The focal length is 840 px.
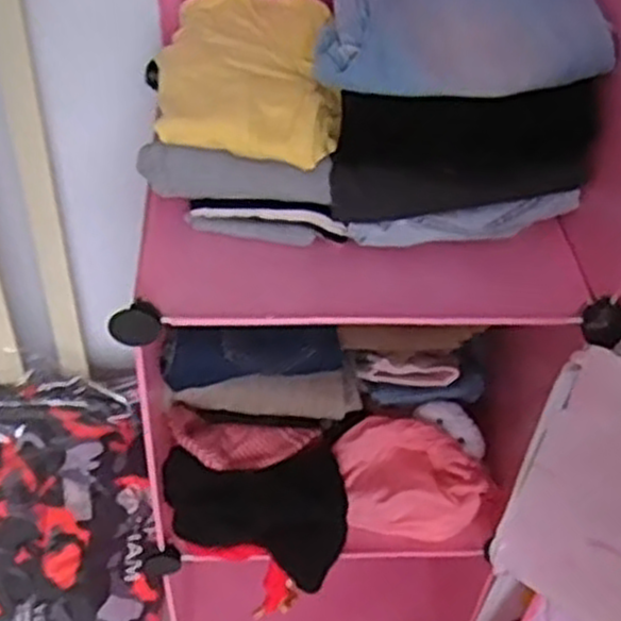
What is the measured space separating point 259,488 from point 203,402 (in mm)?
111

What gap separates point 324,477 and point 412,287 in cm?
26.7

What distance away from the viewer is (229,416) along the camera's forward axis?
896 millimetres

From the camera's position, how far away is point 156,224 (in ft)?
2.241

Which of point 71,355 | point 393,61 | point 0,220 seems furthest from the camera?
point 71,355

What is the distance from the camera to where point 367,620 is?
1.162 meters

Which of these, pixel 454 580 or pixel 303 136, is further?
pixel 454 580

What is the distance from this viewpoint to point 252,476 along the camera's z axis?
2.799 feet

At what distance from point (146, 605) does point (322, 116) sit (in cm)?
65.9

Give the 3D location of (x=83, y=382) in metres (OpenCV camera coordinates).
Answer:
(-0.285, 0.090, 1.048)

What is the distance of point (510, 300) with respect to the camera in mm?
675

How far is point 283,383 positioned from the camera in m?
0.887

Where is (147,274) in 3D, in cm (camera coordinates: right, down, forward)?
(-12.8, -2.8, 65.5)

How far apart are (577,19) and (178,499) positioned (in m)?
0.569

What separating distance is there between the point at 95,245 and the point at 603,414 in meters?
0.619

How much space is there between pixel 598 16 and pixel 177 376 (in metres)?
0.486

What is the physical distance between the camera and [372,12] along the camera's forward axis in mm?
645

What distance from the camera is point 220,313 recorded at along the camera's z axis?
0.650 m

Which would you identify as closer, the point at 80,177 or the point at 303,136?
the point at 303,136

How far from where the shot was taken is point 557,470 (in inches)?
29.67

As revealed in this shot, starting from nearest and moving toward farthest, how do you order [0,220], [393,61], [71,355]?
[393,61]
[0,220]
[71,355]

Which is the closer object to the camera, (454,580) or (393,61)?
(393,61)

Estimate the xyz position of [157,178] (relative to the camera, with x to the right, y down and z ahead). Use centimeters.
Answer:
(-12.2, -10.6, 67.6)
